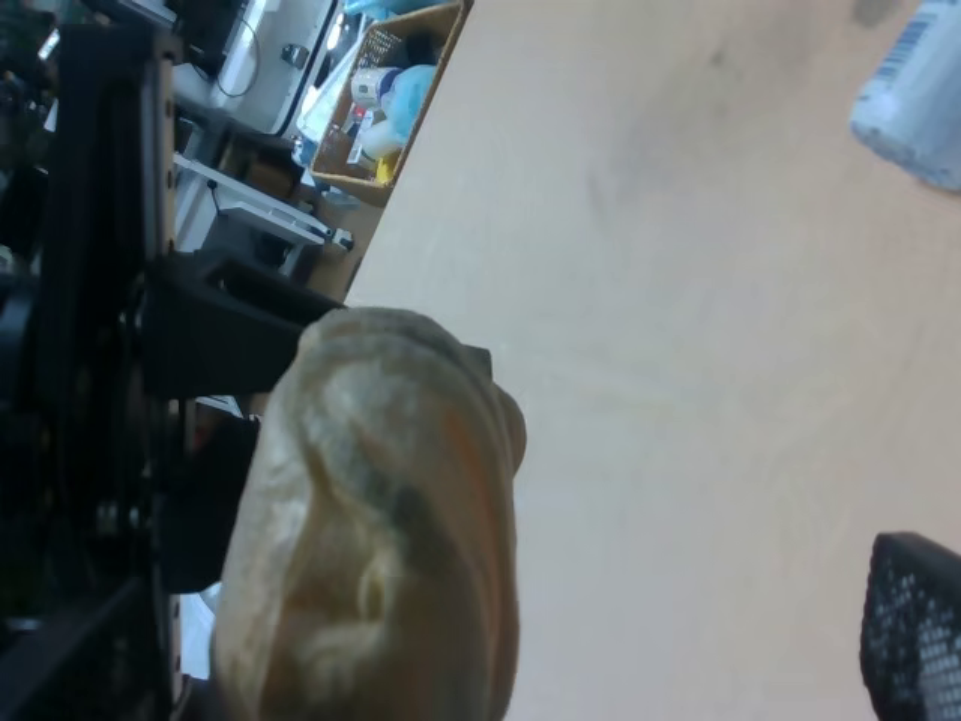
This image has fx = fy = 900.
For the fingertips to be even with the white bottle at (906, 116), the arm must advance 22cm.
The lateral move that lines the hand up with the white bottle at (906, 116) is 14cm to the right.
